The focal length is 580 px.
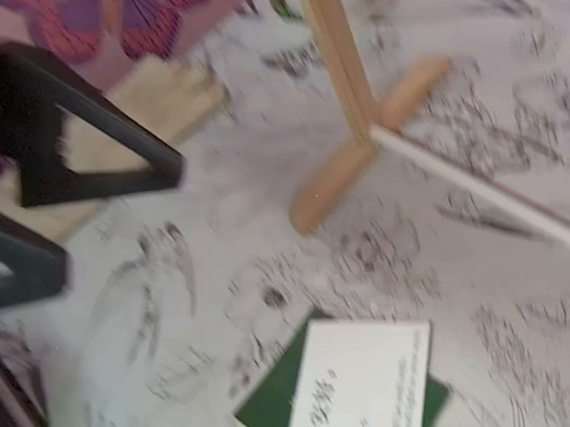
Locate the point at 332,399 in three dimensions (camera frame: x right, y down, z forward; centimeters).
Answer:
(3.9, 13.3, 45.0)

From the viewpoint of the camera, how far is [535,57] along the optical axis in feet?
1.801

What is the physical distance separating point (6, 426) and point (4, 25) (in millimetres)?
379

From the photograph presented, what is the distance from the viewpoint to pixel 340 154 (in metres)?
0.569

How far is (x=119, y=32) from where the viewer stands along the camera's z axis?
78.1 cm

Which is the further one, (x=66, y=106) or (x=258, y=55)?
(x=258, y=55)

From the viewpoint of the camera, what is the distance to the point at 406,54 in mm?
623

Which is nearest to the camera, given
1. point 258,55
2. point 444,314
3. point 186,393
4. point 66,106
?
point 66,106

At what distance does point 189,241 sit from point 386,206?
191 mm

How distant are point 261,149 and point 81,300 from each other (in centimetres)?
20.9

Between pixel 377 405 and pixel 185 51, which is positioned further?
pixel 185 51

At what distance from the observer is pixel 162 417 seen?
510 mm

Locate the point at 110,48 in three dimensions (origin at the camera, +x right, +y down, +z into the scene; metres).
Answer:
(-0.188, -0.181, 0.786)

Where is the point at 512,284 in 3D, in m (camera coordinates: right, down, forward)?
(0.181, 0.053, 0.435)

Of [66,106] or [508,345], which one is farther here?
[508,345]

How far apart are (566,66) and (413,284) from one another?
0.262 metres

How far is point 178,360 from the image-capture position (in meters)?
0.534

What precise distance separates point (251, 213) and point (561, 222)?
0.957 feet

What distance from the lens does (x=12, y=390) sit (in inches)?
23.18

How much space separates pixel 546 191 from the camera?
18.34 inches

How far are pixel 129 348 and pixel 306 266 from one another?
0.535ft

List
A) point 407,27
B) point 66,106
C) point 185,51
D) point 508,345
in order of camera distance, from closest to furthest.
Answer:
point 66,106, point 508,345, point 407,27, point 185,51

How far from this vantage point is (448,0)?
25.37 inches
